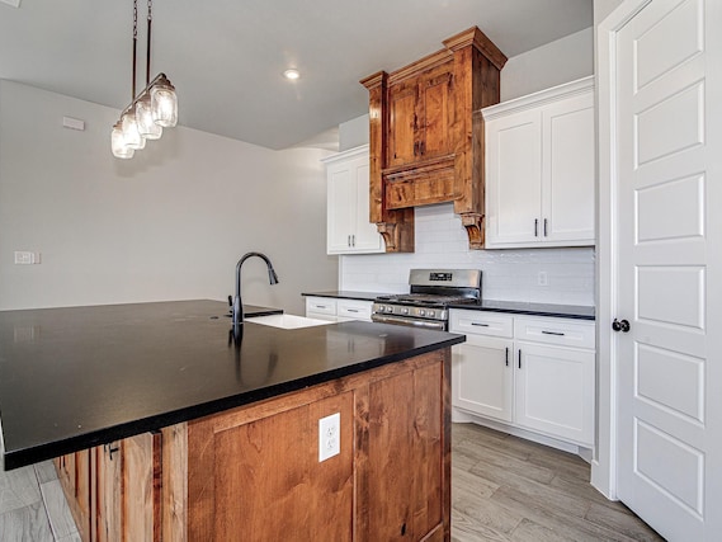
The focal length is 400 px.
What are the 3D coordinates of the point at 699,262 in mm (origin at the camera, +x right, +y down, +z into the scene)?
(1356, -35, 1595)

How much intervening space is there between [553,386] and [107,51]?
13.4 feet

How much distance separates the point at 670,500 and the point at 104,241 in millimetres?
4848

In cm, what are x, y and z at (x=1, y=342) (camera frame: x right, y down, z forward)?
(-134, 27, 147)

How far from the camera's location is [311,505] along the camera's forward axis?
43.1 inches

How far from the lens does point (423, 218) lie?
12.5 feet

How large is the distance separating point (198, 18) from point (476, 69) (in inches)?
79.5

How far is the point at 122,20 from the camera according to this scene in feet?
8.91

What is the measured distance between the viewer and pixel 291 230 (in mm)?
5976

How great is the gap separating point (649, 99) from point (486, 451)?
219cm

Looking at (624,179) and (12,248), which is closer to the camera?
(624,179)

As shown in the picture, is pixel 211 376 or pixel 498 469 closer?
pixel 211 376

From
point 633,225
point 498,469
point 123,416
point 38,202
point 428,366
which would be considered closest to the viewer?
point 123,416

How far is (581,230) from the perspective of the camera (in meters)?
2.59

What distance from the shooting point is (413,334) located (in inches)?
62.1

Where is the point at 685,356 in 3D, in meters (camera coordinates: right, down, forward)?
(1.35, 0.35, 1.66)

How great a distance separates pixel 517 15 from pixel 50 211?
4325mm

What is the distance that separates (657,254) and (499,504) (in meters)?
1.43

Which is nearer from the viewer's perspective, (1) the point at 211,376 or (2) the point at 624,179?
(1) the point at 211,376

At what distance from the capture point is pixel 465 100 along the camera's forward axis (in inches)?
119

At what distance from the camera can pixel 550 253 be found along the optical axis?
2951 mm

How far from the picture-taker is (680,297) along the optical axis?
66.1 inches

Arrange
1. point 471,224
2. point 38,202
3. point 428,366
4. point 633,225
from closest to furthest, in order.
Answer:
point 428,366, point 633,225, point 471,224, point 38,202
